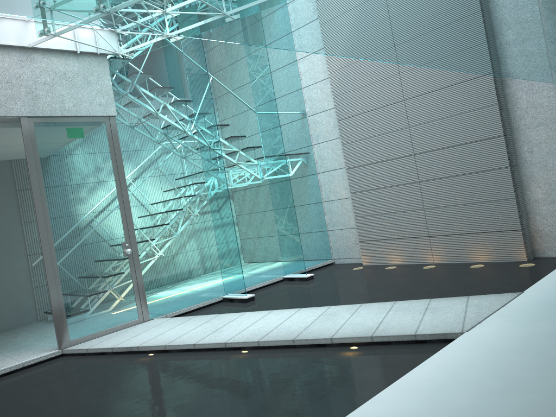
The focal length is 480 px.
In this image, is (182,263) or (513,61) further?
(182,263)

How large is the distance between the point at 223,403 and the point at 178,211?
285 cm

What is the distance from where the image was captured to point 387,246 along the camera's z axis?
581cm

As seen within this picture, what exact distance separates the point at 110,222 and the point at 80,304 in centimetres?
80

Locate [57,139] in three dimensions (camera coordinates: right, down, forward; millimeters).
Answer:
(-2002, -478, 4376)

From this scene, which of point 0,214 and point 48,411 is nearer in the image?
point 48,411

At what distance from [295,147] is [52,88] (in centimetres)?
312

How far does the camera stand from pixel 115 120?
477cm

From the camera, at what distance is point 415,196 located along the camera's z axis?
5.45 meters

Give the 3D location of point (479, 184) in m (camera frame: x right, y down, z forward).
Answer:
(2.06, -0.08, 4.91)

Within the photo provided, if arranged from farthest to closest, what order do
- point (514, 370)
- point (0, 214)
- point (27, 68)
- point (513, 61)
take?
point (0, 214)
point (27, 68)
point (513, 61)
point (514, 370)

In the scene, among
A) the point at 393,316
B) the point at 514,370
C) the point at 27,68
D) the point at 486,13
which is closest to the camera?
the point at 514,370

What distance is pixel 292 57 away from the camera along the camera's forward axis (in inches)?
263

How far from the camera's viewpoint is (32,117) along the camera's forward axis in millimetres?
4251

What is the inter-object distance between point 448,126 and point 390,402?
363 centimetres

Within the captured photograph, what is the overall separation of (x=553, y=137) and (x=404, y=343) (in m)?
2.82

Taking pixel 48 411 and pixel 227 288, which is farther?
pixel 227 288

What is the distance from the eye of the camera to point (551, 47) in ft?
14.7

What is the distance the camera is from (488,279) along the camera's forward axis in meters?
4.22

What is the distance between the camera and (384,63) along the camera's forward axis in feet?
18.2

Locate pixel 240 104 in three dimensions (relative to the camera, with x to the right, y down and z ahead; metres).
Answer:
(-0.46, -1.07, 5.91)

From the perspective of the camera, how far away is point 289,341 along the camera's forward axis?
10.7ft

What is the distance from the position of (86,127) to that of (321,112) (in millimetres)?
3156
